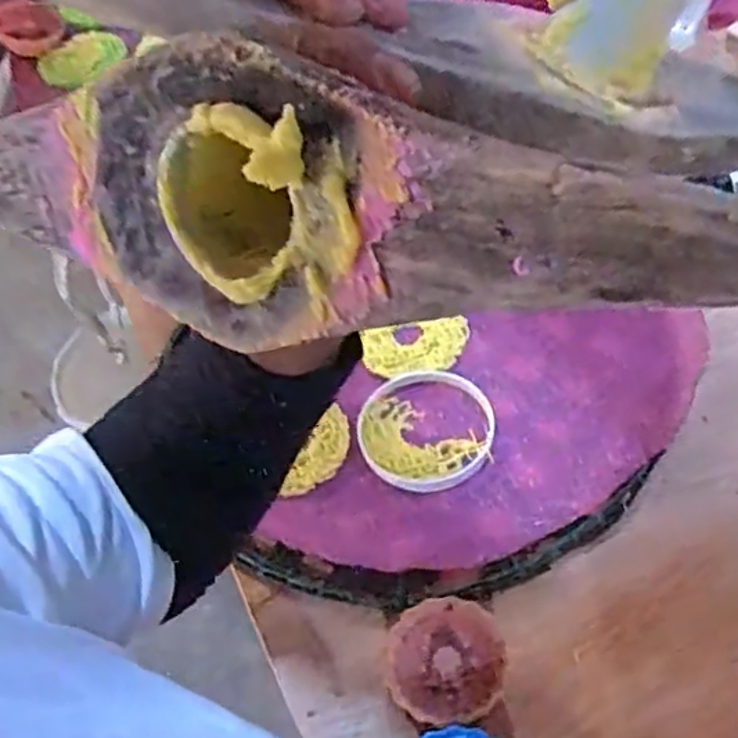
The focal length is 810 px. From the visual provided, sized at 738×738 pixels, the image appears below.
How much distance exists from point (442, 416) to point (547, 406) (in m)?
0.070

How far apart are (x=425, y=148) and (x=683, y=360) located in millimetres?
396

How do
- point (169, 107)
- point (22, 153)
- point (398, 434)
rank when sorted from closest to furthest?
point (169, 107)
point (22, 153)
point (398, 434)

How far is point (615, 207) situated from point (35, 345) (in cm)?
130.4

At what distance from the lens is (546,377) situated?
1.782 ft

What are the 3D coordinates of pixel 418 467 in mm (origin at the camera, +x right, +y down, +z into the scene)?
(32, 63, 515)

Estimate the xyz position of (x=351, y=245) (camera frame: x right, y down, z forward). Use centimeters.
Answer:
(-0.4, -2.7, 18.4)

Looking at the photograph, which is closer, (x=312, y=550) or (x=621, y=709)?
(x=621, y=709)

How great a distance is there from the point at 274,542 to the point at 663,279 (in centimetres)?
38.3

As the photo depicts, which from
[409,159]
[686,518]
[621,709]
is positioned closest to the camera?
[409,159]

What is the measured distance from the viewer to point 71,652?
1.011 feet

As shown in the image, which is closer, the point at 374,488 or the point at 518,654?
the point at 518,654

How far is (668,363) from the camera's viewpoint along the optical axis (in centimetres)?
51.5

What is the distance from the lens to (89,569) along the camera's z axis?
13.85 inches

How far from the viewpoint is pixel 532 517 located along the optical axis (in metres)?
0.480

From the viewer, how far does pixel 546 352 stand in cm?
55.4

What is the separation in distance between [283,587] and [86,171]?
327 millimetres

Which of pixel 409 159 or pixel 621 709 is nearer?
pixel 409 159

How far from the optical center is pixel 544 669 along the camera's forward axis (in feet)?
1.425

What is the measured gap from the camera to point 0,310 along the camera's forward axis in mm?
1289

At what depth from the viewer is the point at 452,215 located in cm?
17.1

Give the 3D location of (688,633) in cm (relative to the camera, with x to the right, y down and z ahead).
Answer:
(18.1, 15.0, 43.8)

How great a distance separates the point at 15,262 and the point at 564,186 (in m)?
1.218
